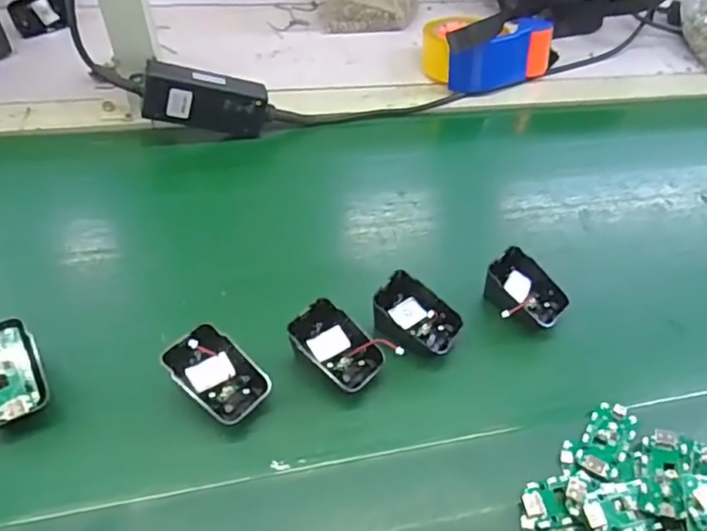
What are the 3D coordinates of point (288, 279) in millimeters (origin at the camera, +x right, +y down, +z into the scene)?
(-82, 18, 792)

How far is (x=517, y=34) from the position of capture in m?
0.694

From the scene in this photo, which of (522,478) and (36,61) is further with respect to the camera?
(36,61)

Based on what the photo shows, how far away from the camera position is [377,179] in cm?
79.9

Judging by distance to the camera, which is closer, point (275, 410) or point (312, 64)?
point (275, 410)

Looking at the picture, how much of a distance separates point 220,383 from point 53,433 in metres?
0.119

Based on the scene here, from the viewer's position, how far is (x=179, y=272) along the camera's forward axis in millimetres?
731

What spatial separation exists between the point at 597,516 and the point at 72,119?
61.8 centimetres

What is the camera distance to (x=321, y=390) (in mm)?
452

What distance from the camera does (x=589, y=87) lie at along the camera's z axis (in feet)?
2.474

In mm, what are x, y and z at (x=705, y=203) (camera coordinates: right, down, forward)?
(374, -66, 593)

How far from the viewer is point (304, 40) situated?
798 mm

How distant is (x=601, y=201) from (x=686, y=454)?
0.293m

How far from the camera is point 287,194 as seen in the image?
0.775 metres

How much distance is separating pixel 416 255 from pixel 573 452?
8.95 inches

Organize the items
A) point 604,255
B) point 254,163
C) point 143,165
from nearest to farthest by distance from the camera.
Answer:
point 604,255, point 143,165, point 254,163

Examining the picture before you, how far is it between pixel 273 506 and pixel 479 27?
53.9 centimetres

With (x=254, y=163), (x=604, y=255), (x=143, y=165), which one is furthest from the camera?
(x=254, y=163)

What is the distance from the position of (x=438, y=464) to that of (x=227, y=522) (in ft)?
0.447

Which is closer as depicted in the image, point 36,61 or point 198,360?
point 198,360

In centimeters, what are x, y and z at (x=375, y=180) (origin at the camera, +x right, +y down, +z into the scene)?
(3.2, -11.5, 79.9)

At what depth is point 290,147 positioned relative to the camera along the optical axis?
751 mm

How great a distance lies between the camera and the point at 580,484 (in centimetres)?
37.7
